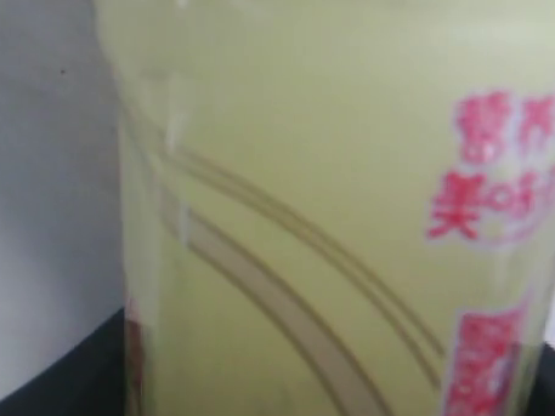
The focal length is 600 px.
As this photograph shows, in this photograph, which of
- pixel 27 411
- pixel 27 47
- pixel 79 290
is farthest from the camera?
pixel 79 290

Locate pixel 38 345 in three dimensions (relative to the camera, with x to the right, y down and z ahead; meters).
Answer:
(-0.055, 0.031, 0.144)

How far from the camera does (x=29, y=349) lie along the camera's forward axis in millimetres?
145

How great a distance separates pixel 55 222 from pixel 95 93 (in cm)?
3.0

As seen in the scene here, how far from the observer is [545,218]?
13.0cm

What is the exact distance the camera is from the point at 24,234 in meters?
0.13

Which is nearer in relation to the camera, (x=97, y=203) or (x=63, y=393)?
(x=63, y=393)

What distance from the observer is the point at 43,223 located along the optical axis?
5.17 inches

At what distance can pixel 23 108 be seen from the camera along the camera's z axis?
0.12 metres

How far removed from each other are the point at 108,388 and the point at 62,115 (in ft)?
0.19

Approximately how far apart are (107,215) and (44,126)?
0.02 metres

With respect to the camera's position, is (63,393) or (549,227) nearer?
(63,393)

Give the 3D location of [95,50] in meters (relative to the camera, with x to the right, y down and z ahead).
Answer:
(-0.035, -0.030, 0.115)

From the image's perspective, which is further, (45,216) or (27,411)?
(45,216)

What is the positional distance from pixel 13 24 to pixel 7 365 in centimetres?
7.9

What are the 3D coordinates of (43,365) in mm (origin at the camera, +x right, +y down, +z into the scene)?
(-54, 37, 146)

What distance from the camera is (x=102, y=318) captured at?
141 mm

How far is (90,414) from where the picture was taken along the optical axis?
0.08 metres

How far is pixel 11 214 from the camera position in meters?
0.13

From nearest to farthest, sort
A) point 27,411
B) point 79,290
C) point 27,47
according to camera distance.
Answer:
point 27,411 → point 27,47 → point 79,290

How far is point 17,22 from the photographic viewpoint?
0.11m

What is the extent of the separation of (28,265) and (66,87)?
0.04 meters
